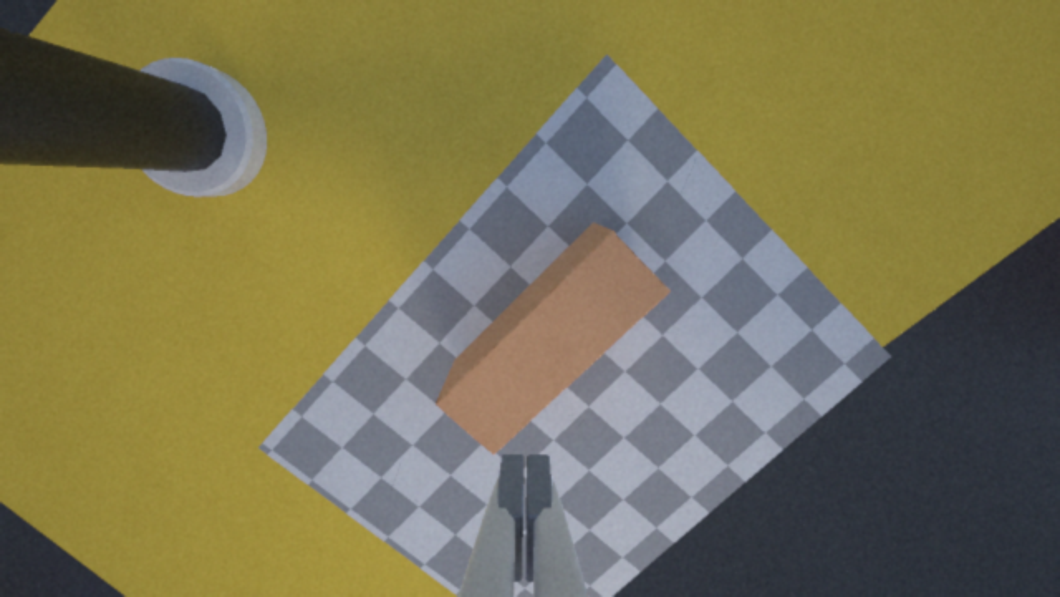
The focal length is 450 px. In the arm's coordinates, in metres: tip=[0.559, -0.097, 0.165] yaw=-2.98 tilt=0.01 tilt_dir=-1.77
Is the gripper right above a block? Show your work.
Block: pixel (549, 337)
Spot straight below the gripper: (526, 287)
Error right in the image: about 0.014 m
Error up in the image: about -0.014 m
Image right, in the arm's axes = (cos(yaw), sin(yaw)) = (cos(-2.98), sin(-2.98)) = (-0.987, -0.161)
Image up, in the arm's axes = (-sin(yaw), cos(yaw)) = (0.161, -0.987)
Move = error right * image right + error up * image up = 0.014 * (-0.987, -0.161) + (-0.014) * (0.161, -0.987) = (-0.016, 0.012) m
Goal = tip + move = (0.559, -0.097) + (-0.016, 0.012) = (0.543, -0.085) m
Length of the move = sqrt((-0.016)^2 + 0.012^2) = 0.02000 m
Lined up (within 0.02 m)? 0.02000 >= 0.02, so no
